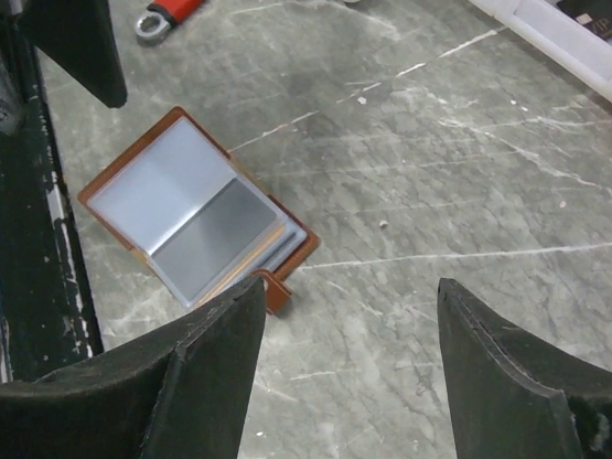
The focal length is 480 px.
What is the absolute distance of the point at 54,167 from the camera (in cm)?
44.2

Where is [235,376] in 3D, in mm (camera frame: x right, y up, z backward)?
(-17, -36, -120)

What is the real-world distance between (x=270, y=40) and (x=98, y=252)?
233 millimetres

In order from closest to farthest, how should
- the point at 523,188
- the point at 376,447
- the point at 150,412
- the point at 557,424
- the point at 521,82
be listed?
the point at 557,424, the point at 150,412, the point at 376,447, the point at 523,188, the point at 521,82

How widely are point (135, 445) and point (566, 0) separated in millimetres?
455

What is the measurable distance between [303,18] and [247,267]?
0.243 metres

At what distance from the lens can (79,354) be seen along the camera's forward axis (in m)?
0.370

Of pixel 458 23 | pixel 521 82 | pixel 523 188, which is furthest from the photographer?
pixel 458 23

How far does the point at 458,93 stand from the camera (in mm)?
377

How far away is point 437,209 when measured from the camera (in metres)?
0.346

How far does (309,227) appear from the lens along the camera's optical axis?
36.3 centimetres

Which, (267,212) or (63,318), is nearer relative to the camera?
(267,212)

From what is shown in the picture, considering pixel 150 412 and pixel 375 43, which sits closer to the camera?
pixel 150 412

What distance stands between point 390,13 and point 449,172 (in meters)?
0.167

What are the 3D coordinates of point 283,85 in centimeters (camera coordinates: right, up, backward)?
(-1.8, 12.4, -41.8)

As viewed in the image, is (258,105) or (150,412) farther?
(258,105)

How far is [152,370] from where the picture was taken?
0.081 m

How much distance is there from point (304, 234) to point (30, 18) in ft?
0.713

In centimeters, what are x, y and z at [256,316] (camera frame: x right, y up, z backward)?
(-1.4, -2.5, -14.2)

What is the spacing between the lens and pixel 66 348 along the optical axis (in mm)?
375

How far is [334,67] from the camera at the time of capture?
413 mm

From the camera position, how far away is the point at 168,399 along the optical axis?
3.23 inches

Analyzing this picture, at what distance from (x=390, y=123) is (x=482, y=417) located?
32.0 cm
